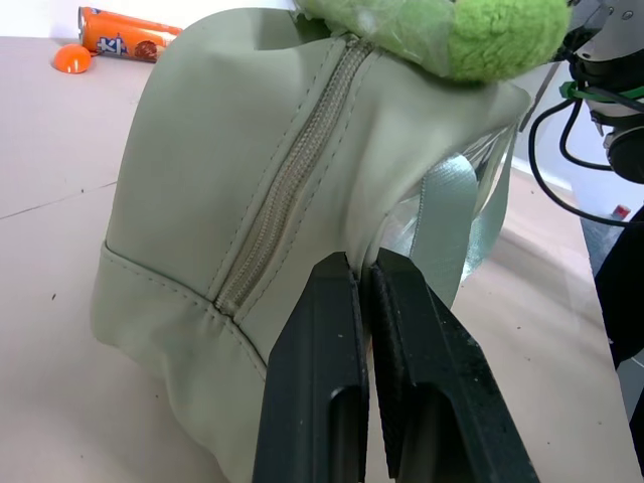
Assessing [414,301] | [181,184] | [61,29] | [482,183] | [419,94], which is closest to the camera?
[414,301]

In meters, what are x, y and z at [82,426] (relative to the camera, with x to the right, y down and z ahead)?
(-0.095, 0.074, 0.156)

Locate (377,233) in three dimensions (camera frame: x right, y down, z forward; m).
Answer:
(0.013, -0.002, 0.093)

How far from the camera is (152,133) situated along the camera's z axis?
0.124m

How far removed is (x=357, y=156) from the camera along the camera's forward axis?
10.2cm

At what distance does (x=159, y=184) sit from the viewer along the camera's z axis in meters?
0.126

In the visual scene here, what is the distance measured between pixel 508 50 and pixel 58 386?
0.202 metres

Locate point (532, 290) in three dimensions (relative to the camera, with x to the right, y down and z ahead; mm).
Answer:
(188, 44, 351)

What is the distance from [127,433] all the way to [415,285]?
0.473 ft

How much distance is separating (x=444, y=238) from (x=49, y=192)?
276 mm

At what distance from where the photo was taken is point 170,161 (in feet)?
0.405

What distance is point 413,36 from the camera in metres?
0.098

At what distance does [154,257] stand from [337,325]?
0.088 metres

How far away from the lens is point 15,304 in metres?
0.195

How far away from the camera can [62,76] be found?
0.461 metres

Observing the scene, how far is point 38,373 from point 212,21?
16.0 centimetres

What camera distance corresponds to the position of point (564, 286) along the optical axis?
0.376 meters

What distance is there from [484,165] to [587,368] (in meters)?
0.229

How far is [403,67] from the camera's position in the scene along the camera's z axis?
0.337ft

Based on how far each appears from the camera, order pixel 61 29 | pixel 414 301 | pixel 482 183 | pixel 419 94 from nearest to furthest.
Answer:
1. pixel 414 301
2. pixel 419 94
3. pixel 482 183
4. pixel 61 29

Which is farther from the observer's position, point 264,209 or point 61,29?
point 61,29
